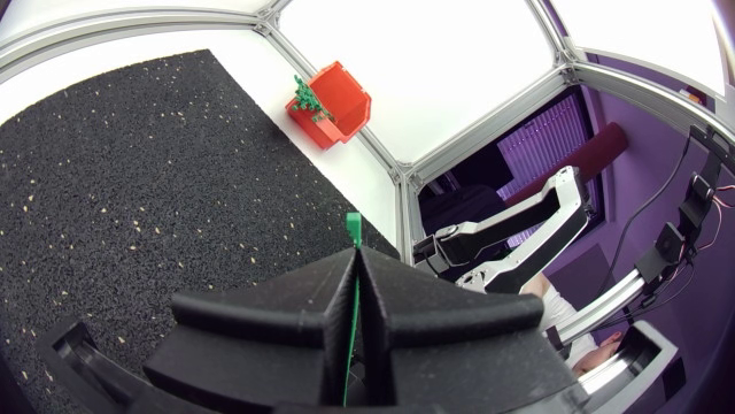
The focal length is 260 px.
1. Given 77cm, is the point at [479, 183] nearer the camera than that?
no
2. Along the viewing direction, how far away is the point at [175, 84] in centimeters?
approx. 28cm
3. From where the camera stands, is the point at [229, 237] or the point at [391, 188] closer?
the point at [229, 237]
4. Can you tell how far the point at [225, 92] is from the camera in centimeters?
approx. 37cm
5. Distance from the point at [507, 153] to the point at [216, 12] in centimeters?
approx. 282cm
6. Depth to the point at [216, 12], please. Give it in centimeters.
approx. 43cm
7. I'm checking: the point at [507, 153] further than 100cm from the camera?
yes
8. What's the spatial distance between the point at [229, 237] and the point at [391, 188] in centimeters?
approx. 60cm
